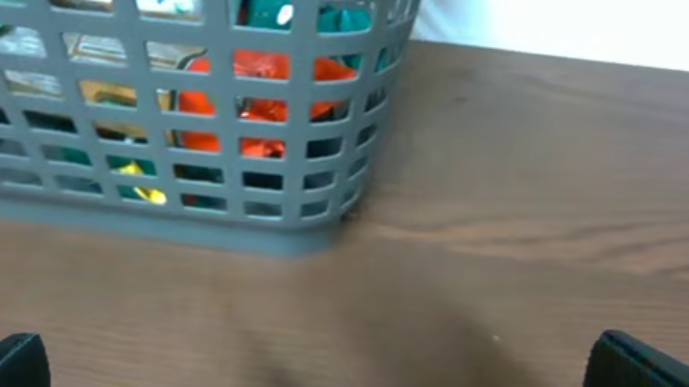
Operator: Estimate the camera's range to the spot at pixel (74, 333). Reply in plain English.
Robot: The spot at pixel (74, 333) lies at roughly 25.2 centimetres from the camera.
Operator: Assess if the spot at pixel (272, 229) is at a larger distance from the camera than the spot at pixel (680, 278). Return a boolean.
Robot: false
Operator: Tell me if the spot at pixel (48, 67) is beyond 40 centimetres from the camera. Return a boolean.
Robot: false
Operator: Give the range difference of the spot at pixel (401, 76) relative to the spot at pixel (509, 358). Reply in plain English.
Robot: Behind the spot at pixel (509, 358), at a greater camera distance, sits the spot at pixel (401, 76), by 24.9 centimetres.
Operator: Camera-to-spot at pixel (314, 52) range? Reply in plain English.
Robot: The spot at pixel (314, 52) has a depth from the camera of 19.2 centimetres.
